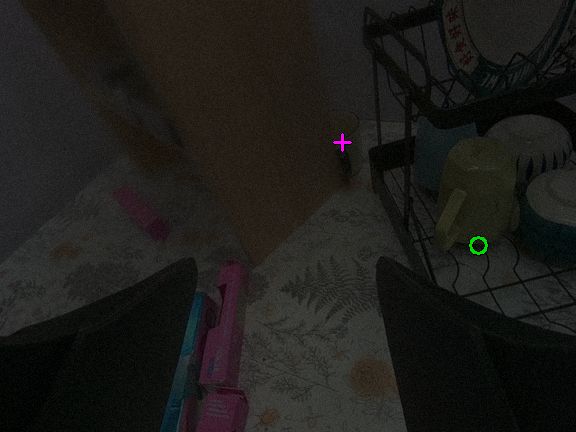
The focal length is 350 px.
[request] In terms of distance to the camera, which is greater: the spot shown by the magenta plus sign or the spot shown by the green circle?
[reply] The spot shown by the magenta plus sign.
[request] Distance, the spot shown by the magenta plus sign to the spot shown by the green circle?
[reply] ~238 mm.
